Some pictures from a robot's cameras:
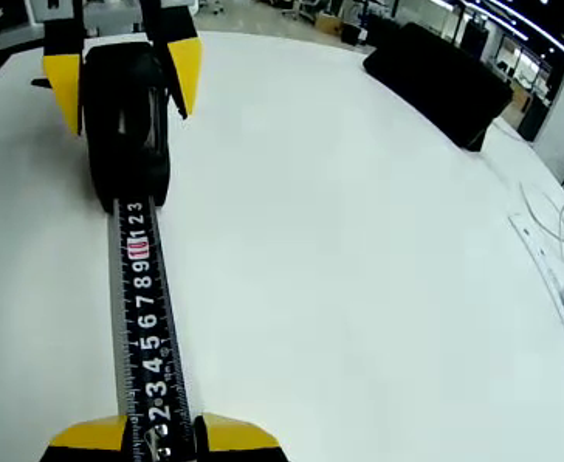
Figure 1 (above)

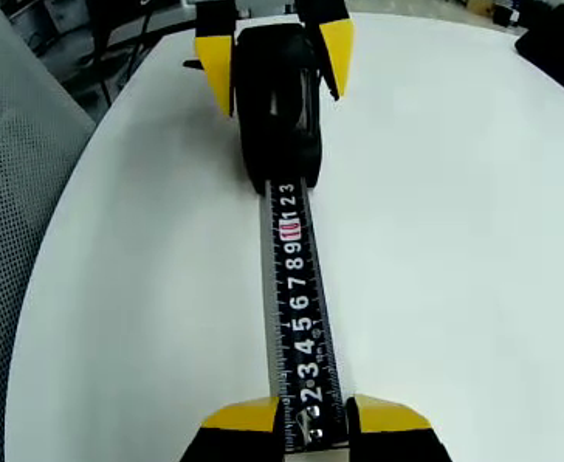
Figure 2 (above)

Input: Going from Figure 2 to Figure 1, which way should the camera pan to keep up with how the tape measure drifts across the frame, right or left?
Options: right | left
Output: left
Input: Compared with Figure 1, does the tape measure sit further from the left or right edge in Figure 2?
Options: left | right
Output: left
